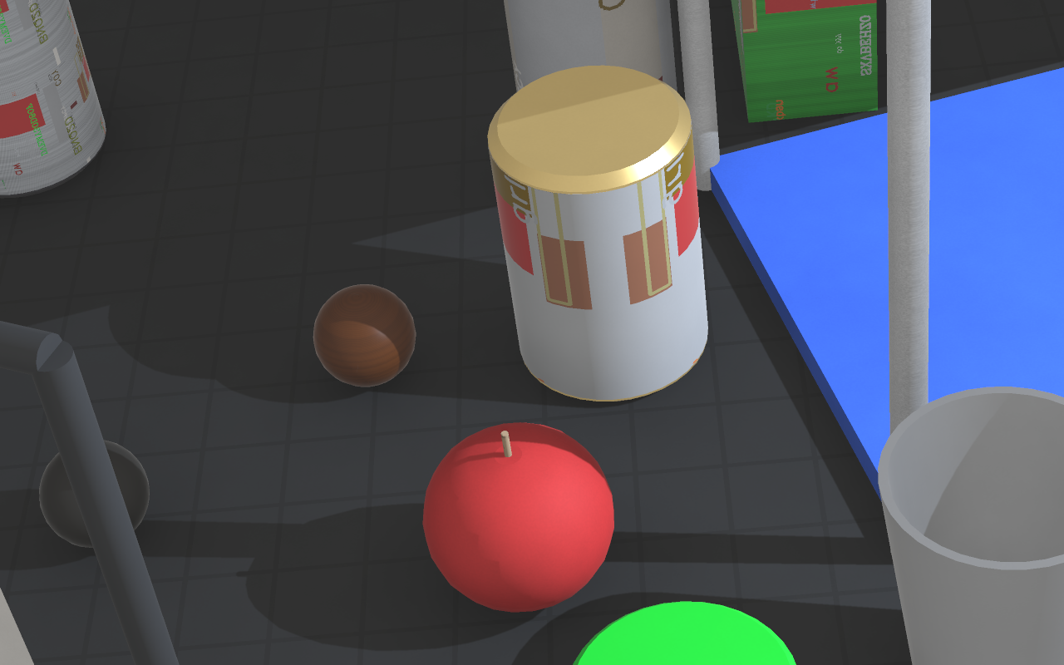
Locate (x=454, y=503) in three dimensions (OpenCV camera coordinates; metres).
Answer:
(-0.026, 0.057, 0.755)

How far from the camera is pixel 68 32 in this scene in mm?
973

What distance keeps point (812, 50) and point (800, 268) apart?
0.116m

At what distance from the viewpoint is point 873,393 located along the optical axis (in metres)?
0.831

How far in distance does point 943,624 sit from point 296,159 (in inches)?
16.63

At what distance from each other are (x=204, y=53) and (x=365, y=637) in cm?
38.2

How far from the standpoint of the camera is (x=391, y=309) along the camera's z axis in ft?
2.826

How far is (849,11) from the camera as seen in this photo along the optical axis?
3.088 feet

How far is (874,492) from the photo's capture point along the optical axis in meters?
0.810

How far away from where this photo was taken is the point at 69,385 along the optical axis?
1.815 feet

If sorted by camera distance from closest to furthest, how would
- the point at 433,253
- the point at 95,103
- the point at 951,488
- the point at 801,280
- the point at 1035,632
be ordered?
the point at 1035,632, the point at 951,488, the point at 801,280, the point at 433,253, the point at 95,103

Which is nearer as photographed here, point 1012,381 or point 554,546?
point 554,546

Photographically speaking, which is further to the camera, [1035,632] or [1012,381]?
[1012,381]

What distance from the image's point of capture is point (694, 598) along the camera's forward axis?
2.568 ft

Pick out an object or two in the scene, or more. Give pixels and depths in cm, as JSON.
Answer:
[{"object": "can", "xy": [601, 231], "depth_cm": 79.9}]

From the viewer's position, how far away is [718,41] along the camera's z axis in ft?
3.373

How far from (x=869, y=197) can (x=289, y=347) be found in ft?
0.796

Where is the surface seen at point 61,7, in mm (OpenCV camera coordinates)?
(-202, -140, 965)
